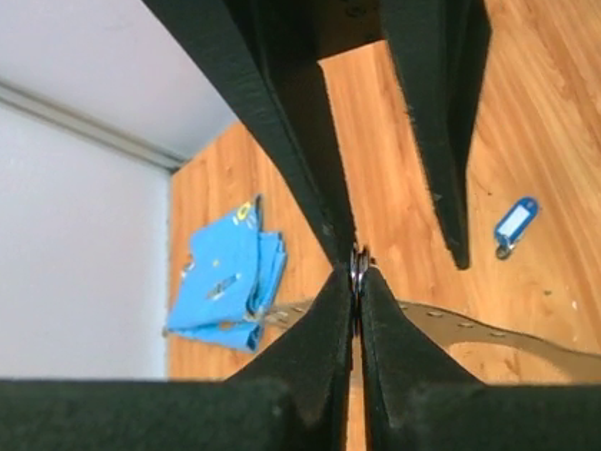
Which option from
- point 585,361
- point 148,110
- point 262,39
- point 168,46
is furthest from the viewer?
point 148,110

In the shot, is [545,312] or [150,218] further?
[150,218]

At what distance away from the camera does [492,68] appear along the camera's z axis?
60.2 cm

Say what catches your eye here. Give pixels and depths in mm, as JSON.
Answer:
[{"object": "blue-headed key", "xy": [514, 225], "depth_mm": 526}, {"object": "folded light-blue cloth", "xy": [226, 279], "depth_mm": 801}]

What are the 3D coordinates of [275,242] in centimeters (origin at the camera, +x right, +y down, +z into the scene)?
(-2.9, 2.0, 77.1)

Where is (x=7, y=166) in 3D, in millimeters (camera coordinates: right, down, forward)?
(-402, -82, 891)

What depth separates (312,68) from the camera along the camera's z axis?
18.1cm

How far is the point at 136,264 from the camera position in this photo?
96.2 cm

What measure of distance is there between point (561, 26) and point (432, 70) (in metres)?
0.493

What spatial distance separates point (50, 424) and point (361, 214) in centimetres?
65.3

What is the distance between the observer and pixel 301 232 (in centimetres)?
75.0

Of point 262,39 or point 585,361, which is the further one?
point 585,361

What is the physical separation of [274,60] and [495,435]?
129 millimetres

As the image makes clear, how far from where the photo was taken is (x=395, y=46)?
0.135 m

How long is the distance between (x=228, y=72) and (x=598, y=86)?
1.508ft

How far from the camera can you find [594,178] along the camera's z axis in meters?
0.484

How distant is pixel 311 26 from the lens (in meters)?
0.182

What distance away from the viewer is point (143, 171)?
1.060m
